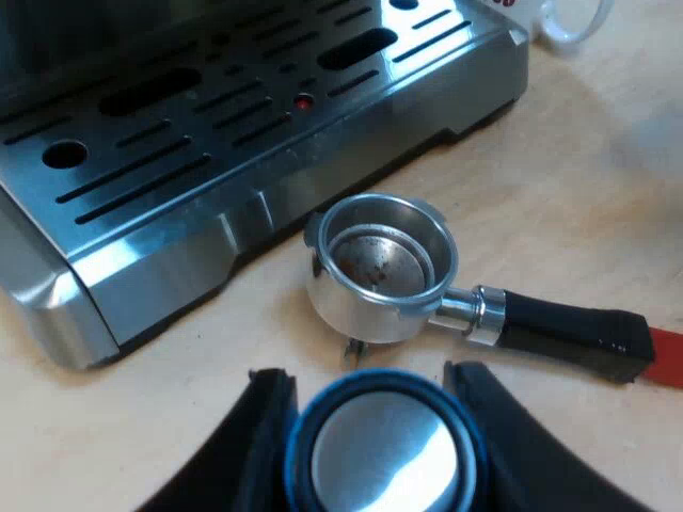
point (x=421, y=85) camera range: 0.350 metres
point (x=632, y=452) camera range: 0.285 metres
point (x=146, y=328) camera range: 0.283 metres
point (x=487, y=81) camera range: 0.383 metres
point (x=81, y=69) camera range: 0.331 metres
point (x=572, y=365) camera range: 0.311 metres
